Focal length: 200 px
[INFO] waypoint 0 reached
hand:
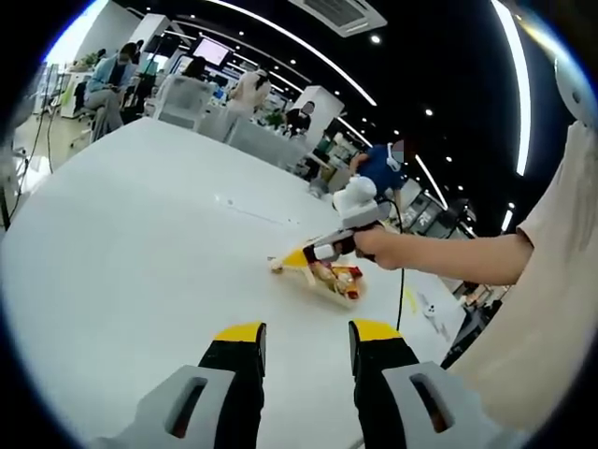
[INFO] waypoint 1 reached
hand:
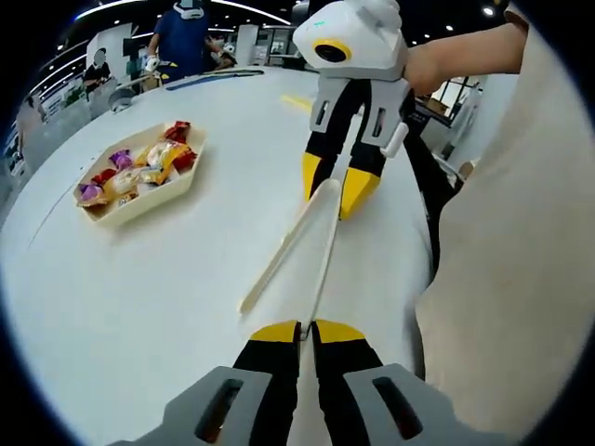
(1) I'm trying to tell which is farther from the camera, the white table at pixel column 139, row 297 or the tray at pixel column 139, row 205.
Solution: Of the white table at pixel column 139, row 297 and the tray at pixel column 139, row 205, the one farther from the camera is the tray.
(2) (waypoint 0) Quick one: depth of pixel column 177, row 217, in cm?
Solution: The camera is separated from pixel column 177, row 217 by 33.3 cm.
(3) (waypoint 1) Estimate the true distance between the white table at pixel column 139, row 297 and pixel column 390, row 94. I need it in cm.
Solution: The estimated distance from pixel column 390, row 94 to the white table at pixel column 139, row 297 is 25.6 cm.
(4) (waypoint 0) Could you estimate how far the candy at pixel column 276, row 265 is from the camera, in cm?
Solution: Looking through the camera, the candy at pixel column 276, row 265 is about 37.2 cm away.
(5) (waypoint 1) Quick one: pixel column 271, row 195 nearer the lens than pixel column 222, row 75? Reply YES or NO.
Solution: YES
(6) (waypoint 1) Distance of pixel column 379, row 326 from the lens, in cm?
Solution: The z-distance from the camera to pixel column 379, row 326 is 13.5 cm.
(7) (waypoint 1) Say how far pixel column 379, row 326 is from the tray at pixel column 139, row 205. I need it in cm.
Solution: As the crow flies, pixel column 379, row 326 to the tray at pixel column 139, row 205 is 24.0 cm.
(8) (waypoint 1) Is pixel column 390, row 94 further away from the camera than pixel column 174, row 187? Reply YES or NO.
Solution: NO
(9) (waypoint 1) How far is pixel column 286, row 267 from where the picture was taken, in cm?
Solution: The depth of pixel column 286, row 267 is 15.7 cm.
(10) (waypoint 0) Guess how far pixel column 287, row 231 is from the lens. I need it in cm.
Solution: Pixel column 287, row 231 appears at a camera distance of 55.4 cm.
